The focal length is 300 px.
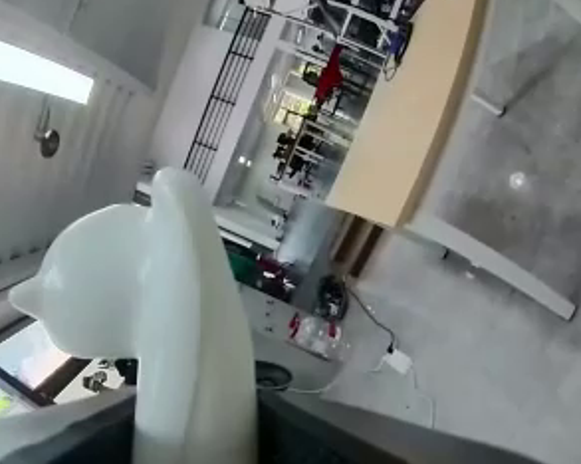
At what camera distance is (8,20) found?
931mm

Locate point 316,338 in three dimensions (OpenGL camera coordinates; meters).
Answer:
(0.206, -0.760, -2.144)

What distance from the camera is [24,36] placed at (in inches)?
43.75

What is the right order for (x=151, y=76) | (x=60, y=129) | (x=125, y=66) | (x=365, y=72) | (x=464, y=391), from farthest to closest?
1. (x=365, y=72)
2. (x=151, y=76)
3. (x=125, y=66)
4. (x=60, y=129)
5. (x=464, y=391)

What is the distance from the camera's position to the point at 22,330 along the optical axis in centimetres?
174.0

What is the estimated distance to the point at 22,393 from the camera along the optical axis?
120.3cm

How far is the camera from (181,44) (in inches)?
115.76

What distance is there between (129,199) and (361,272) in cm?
261.2

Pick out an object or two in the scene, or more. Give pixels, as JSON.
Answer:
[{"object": "soap dish", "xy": [179, 399]}]

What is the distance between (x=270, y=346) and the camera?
2158mm

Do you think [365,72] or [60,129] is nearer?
[60,129]

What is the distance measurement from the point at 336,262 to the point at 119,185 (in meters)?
2.547

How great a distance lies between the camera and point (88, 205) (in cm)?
269.2

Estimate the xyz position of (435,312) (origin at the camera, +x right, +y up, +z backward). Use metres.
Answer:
(0.760, -0.399, -1.535)

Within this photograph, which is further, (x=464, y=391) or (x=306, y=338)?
(x=306, y=338)

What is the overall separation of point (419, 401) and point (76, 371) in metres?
2.246

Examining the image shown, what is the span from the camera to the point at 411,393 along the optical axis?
136.9cm

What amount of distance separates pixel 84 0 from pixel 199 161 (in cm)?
575.1
